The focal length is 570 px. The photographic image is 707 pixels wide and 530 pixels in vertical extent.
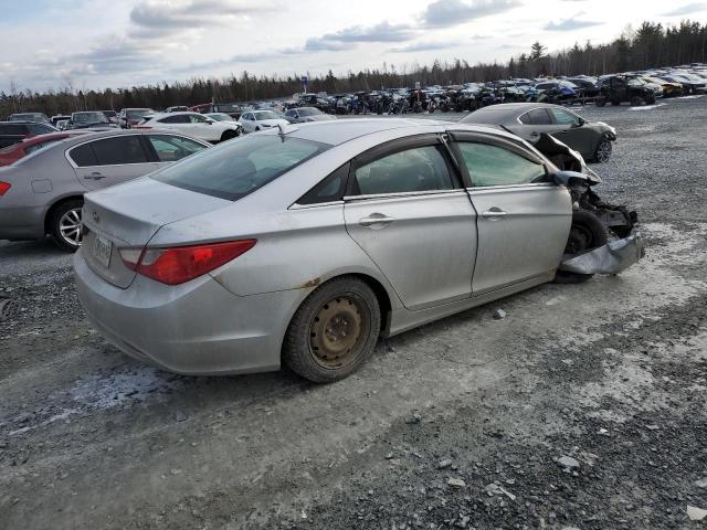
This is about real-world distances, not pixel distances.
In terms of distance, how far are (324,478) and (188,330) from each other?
0.99m

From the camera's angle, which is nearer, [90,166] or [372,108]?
[90,166]

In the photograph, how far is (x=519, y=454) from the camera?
284cm

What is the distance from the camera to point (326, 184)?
337cm

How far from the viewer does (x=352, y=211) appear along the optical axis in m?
3.40

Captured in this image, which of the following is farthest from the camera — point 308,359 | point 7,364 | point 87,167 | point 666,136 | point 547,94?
point 547,94

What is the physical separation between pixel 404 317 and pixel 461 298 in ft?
1.74

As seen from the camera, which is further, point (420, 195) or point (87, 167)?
point (87, 167)

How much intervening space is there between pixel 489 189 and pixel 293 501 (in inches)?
102

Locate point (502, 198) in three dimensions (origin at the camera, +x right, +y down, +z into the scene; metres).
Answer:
(1.09, -0.49, 4.20)

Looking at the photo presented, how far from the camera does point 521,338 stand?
13.5 ft

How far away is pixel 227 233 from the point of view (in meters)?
2.95

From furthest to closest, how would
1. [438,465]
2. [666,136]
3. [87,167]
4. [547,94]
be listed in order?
[547,94] → [666,136] → [87,167] → [438,465]

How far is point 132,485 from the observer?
268 centimetres

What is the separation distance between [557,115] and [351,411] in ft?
38.1

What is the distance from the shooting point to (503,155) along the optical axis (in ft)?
14.5

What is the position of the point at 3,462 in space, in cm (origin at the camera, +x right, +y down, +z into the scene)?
(-175, 99, 288)

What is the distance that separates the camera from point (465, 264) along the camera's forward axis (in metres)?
4.00

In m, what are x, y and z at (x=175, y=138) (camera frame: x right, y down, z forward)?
(-2.51, -1.78, 8.08)

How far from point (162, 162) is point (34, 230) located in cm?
183

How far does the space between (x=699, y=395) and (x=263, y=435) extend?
2.49 meters

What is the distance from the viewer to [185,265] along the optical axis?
2.87 metres

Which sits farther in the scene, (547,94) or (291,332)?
(547,94)
